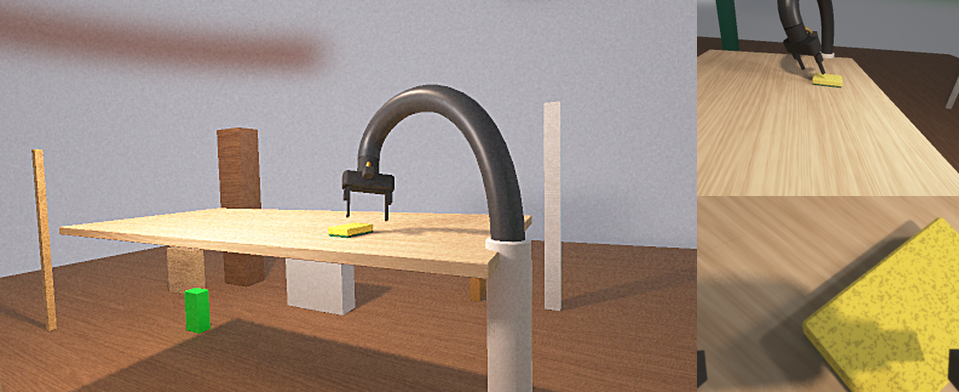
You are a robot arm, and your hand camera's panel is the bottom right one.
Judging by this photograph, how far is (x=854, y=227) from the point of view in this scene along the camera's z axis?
0.184 metres

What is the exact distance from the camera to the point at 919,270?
0.491 ft

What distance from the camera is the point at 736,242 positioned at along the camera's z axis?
0.175m

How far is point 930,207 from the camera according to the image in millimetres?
195

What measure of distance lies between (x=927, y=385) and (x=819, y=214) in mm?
131

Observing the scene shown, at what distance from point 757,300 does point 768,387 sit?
5.2 cm

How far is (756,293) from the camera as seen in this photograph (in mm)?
165

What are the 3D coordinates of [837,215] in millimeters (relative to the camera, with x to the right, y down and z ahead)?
(7, -56, 187)

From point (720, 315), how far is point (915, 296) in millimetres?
115

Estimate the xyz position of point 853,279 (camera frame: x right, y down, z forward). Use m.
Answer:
(0.017, -0.010, 0.172)

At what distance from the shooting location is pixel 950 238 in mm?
158

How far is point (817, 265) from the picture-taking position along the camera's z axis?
0.568 ft

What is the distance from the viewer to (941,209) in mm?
195

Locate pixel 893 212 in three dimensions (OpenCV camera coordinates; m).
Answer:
(0.048, -0.060, 0.191)

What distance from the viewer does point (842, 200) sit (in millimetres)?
191
